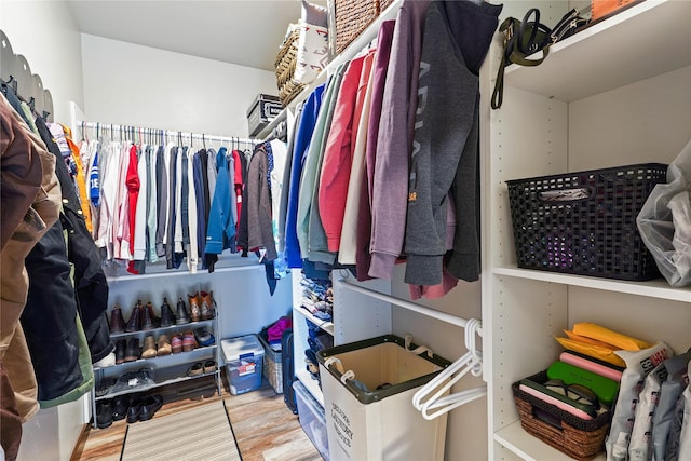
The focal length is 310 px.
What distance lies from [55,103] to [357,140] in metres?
1.80

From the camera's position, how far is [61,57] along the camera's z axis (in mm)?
1756

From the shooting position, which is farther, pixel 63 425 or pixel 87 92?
pixel 87 92

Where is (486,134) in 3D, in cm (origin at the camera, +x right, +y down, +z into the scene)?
(36, -24, 79)

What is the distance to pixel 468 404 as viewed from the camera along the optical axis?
3.92 ft

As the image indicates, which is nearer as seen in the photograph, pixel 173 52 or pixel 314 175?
pixel 314 175

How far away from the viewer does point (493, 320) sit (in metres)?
0.81

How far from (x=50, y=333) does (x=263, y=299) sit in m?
2.21

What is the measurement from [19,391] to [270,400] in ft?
6.32

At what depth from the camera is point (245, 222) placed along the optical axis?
1.86 m

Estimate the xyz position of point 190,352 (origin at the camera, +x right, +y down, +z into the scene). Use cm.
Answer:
(-123, 97, 247)

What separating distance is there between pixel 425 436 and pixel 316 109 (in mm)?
1252

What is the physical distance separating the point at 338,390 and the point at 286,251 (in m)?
0.54

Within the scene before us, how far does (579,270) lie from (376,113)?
0.59 m

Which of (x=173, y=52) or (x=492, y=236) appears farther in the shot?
(x=173, y=52)

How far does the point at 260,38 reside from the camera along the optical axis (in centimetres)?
236

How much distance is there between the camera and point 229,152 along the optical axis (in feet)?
7.14

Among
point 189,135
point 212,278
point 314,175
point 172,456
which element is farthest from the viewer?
point 212,278

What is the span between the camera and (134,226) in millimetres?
1831

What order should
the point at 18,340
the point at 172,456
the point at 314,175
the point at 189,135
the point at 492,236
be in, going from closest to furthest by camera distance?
the point at 18,340
the point at 492,236
the point at 314,175
the point at 172,456
the point at 189,135

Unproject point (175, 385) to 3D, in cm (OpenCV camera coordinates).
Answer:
(-132, 121, 243)

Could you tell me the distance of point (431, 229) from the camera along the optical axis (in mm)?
683

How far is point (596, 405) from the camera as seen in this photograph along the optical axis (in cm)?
74
